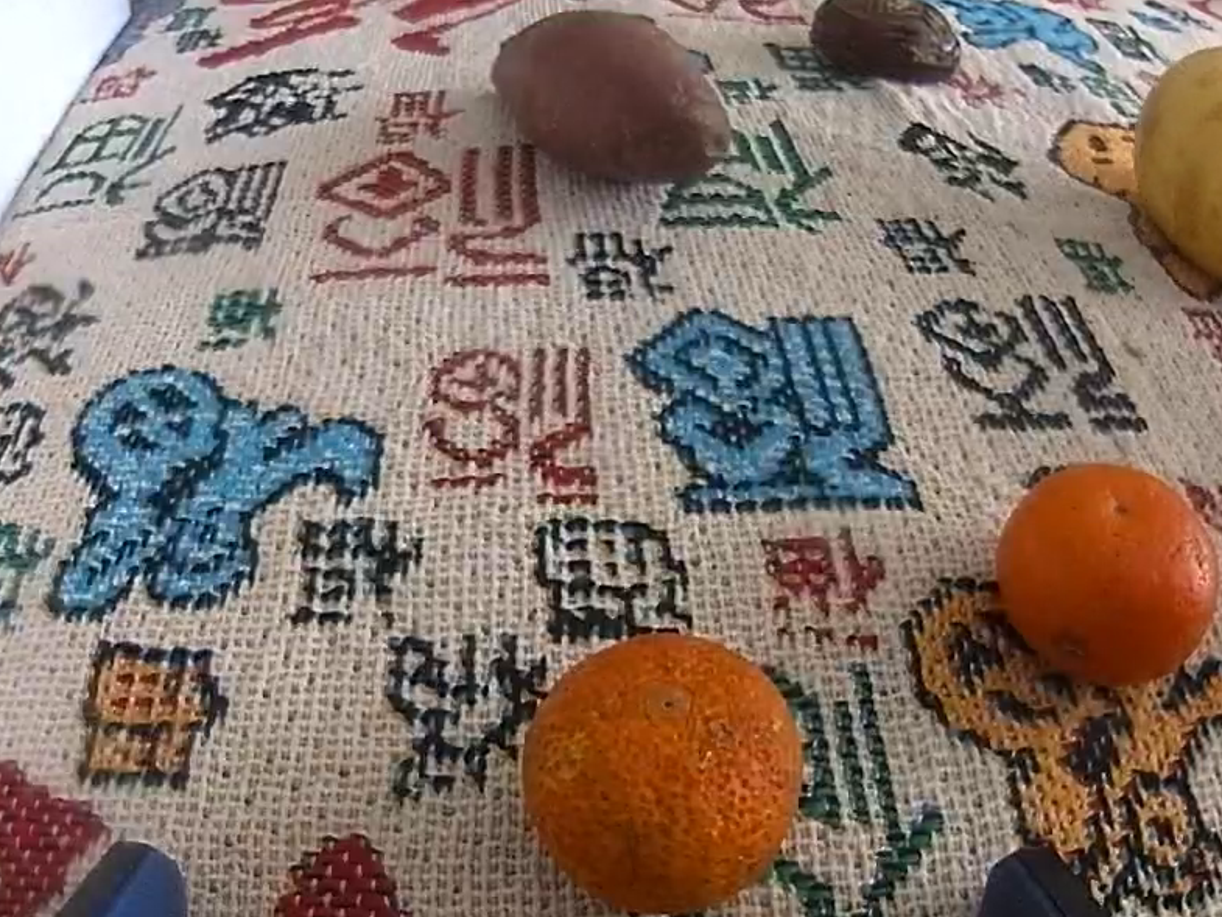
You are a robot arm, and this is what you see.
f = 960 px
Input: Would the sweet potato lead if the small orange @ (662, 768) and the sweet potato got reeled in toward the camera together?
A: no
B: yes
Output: A
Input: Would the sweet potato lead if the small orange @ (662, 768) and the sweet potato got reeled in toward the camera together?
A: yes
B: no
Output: B
